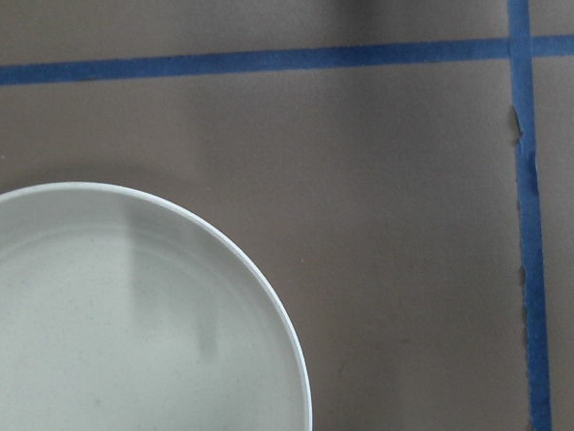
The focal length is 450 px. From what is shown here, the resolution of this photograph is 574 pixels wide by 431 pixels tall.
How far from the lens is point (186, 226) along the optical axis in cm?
20.5

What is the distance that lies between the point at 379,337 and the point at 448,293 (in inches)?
1.54

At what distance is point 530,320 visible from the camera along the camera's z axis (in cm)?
21.3

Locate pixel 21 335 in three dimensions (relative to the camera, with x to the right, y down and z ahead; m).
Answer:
(-0.129, 0.058, 0.217)

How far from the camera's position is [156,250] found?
0.21 m

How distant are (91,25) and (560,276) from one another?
0.851 feet

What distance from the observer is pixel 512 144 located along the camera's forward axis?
0.21 metres

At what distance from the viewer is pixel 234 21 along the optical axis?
0.22 metres

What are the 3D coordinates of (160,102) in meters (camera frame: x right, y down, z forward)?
(-0.062, -0.055, 0.219)

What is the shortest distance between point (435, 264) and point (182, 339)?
5.00 inches

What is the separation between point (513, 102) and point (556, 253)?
7.5 cm

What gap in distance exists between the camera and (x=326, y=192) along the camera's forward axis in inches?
8.51

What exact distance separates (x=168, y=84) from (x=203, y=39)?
1.11 inches

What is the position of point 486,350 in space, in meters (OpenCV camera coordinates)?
(0.096, 0.065, 0.213)

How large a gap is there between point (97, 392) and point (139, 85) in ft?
0.49

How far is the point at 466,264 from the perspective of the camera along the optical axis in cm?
21.4

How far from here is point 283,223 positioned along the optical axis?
21.7 cm

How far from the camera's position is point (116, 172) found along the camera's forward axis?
22.0 centimetres
